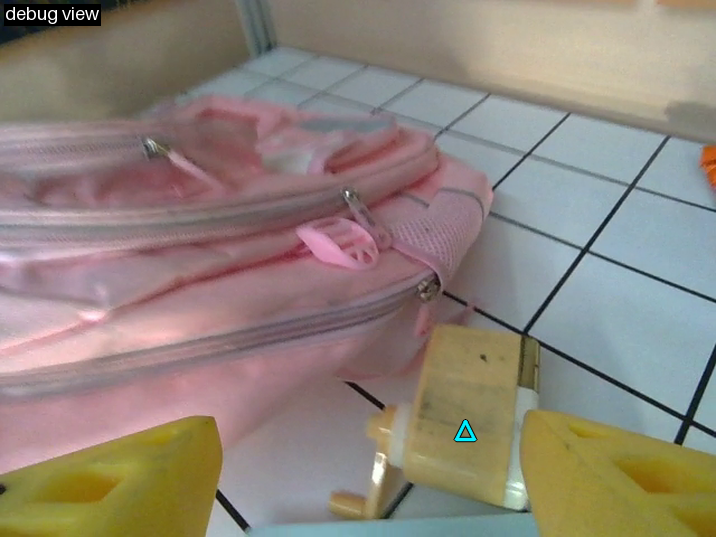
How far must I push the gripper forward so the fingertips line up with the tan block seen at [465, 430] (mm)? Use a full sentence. The axial distance from the jaws to the tan block seen at [465, 430] is 90mm.
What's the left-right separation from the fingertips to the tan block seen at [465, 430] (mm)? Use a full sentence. The lateral offset of the tan block seen at [465, 430] from the gripper fingertips is 50mm right.
